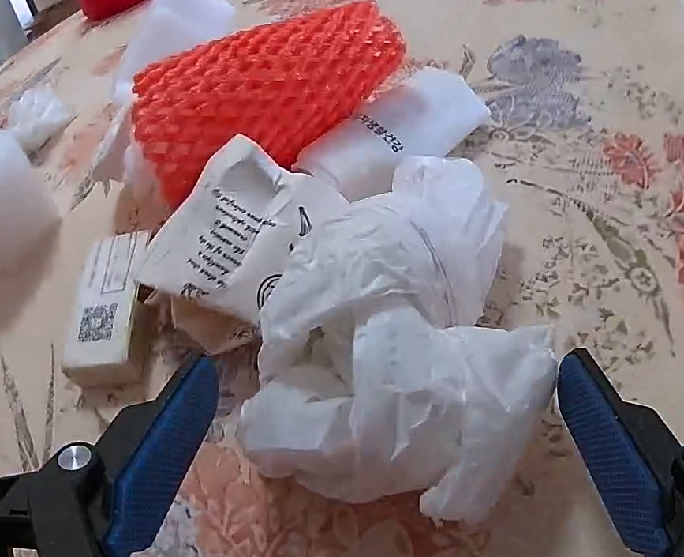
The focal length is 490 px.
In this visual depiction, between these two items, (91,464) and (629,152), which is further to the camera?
(629,152)

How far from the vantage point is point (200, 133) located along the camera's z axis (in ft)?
0.557

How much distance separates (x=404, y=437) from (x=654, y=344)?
0.097 m

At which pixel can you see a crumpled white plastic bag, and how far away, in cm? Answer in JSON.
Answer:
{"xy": [393, 341], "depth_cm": 9.8}

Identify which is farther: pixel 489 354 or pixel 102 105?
pixel 102 105

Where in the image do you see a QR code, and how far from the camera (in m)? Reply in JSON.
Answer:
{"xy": [100, 318], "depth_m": 0.173}

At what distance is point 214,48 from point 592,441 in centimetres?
18.6

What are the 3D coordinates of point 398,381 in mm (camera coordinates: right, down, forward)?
(11, 20, 94)

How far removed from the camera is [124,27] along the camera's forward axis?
50.1 cm

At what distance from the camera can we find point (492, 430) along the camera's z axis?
0.316 feet

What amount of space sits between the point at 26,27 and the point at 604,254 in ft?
14.582

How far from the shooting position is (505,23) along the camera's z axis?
298 mm

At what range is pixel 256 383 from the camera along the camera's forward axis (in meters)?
0.160

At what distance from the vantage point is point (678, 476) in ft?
0.208

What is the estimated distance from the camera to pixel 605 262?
0.158 meters

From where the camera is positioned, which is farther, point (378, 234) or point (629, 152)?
point (629, 152)

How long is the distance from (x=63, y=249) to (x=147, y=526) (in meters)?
0.206

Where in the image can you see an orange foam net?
[267, 88]

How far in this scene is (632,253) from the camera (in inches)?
6.22

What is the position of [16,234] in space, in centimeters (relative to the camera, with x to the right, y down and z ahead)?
(-17.7, -1.9, 22.0)
